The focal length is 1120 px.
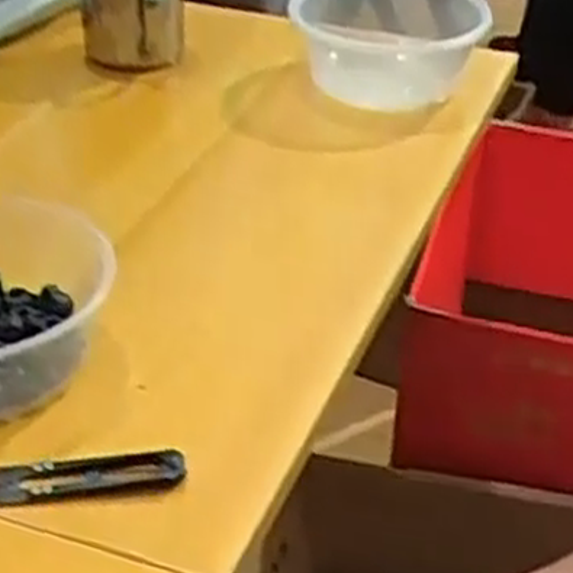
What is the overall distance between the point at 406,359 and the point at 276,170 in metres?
0.193

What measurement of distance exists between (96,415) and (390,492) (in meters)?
0.402

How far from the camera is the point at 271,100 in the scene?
30.40 inches

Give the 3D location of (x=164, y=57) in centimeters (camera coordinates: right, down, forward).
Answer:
(-9.1, -17.0, 85.4)

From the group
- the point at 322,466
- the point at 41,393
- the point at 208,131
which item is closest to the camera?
the point at 41,393

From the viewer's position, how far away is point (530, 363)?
847 mm

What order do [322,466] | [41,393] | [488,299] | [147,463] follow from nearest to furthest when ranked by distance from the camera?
[147,463], [41,393], [322,466], [488,299]

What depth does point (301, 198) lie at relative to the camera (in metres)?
0.801

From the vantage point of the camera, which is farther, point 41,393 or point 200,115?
point 200,115

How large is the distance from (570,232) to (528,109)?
0.902 feet

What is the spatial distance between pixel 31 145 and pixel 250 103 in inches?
6.59

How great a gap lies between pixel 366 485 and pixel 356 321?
133 millimetres

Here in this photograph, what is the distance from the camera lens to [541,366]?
843mm

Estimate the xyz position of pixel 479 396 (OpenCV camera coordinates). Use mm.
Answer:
(152, 87, 876)

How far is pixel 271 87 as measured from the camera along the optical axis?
77.9cm

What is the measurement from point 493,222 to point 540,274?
0.079 metres

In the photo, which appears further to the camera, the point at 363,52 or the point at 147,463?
the point at 363,52

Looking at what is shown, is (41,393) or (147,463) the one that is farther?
(41,393)

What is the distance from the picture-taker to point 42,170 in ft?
2.724

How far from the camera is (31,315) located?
1.869 feet

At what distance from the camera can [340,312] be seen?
0.875 meters

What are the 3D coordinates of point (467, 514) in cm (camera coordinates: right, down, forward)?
(14.7, 18.4, 89.5)

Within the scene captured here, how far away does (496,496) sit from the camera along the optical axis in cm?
90.0
